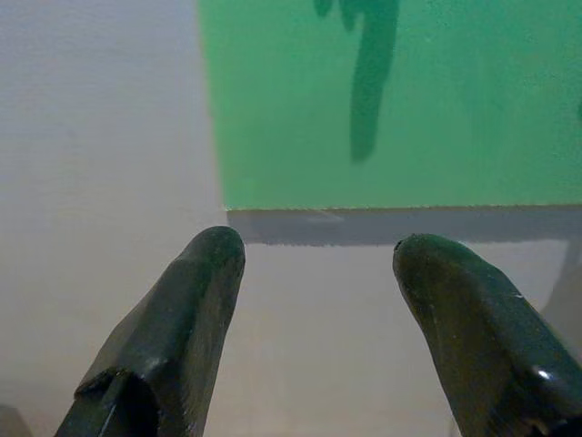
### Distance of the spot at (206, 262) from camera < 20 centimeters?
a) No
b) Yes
b) Yes

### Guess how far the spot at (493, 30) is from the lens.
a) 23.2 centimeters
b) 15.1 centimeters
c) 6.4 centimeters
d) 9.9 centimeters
a) 23.2 centimeters

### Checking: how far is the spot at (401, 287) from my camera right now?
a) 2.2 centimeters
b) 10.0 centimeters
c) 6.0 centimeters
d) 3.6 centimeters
b) 10.0 centimeters

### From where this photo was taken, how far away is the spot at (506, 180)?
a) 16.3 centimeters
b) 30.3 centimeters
b) 30.3 centimeters

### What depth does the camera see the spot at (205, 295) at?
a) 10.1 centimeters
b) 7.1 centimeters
b) 7.1 centimeters

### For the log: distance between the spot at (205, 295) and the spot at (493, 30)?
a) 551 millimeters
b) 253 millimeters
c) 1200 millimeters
b) 253 millimeters

